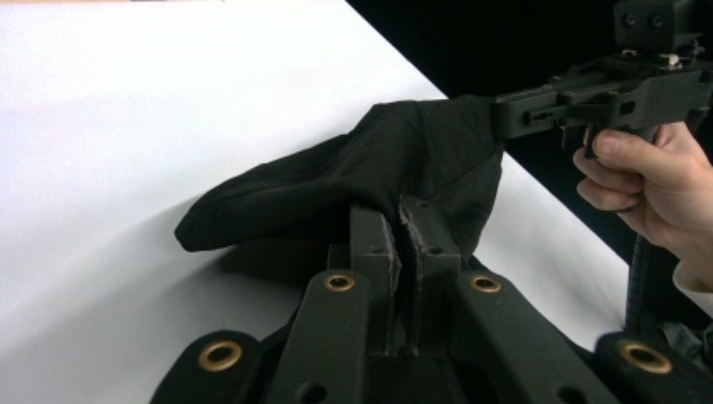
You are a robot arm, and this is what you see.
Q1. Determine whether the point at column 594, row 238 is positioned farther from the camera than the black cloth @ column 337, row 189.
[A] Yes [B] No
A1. [A] Yes

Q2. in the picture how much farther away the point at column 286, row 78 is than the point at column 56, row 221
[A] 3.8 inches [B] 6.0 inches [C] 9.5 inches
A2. [B] 6.0 inches

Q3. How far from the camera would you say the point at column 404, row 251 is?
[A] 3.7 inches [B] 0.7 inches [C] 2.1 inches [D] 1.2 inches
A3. [A] 3.7 inches

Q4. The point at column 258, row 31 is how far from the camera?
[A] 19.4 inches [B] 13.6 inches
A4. [B] 13.6 inches

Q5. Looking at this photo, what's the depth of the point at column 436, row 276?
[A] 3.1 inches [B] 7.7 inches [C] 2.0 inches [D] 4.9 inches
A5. [A] 3.1 inches

